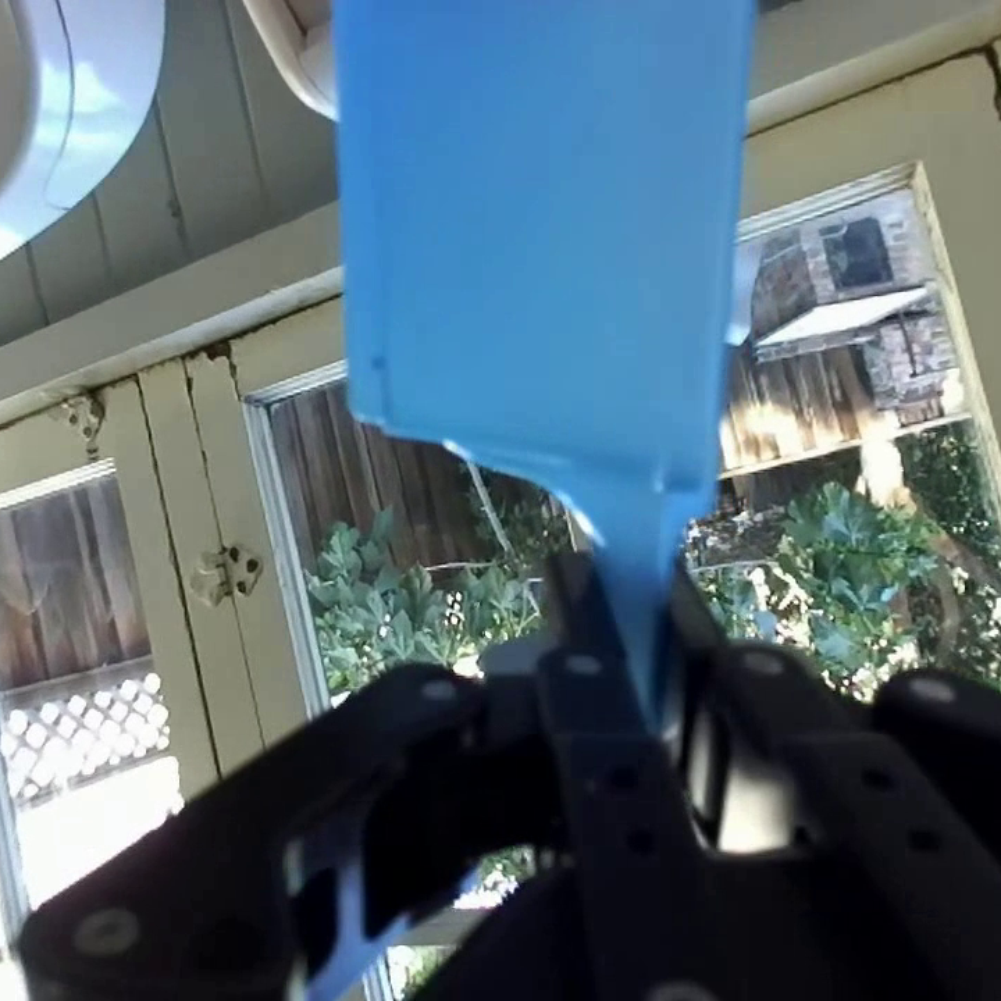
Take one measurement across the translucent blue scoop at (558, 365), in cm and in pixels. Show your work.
Physical size ≈ 5.4 cm
Edges: (348, 365), (725, 365)
Size in the image = 725 − 348 = 377 px
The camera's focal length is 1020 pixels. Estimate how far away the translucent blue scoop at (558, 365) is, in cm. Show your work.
Distance = focal length × physical size ÷ size in the image = 1020 × 5.4 ÷ 377 = 14.6 cm
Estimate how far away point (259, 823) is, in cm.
9.6
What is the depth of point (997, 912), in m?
0.08
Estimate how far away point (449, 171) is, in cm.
14.1
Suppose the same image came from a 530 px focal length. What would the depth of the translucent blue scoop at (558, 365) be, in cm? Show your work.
Distance = focal length × physical size ÷ size in the image = 530 × 5.4 ÷ 377 = 7.6 cm
